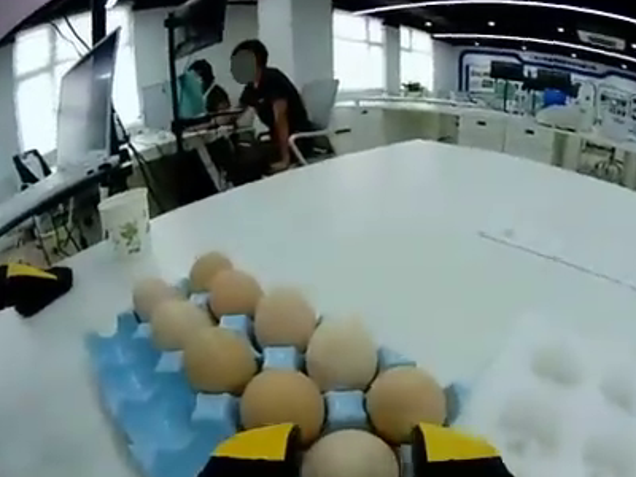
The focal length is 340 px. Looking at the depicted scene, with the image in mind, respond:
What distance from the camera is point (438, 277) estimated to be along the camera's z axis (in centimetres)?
30.8

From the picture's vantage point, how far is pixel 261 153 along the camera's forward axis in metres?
1.99

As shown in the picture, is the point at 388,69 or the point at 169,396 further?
the point at 388,69

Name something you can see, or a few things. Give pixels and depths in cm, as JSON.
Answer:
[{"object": "egg", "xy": [350, 473], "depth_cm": 10.3}]

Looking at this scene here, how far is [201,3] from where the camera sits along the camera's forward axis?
1343 millimetres

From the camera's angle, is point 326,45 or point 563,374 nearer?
point 563,374

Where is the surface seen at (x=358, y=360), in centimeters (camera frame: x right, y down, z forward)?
(2.0, 6.2, 16.3)

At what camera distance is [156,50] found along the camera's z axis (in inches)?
147.35

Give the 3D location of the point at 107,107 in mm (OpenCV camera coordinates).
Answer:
(-370, -235, 469)

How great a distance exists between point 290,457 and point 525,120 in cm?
268.4

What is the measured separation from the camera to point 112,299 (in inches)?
12.55

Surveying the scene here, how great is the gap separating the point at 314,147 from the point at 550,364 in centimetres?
206.5

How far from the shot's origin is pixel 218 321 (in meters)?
0.23

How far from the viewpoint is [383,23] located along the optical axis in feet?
17.53

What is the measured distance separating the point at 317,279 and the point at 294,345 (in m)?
0.14

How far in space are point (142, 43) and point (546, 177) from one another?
487.7 cm

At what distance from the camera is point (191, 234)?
1.493ft

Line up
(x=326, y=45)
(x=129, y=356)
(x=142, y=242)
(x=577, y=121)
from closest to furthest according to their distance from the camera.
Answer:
(x=129, y=356), (x=142, y=242), (x=577, y=121), (x=326, y=45)
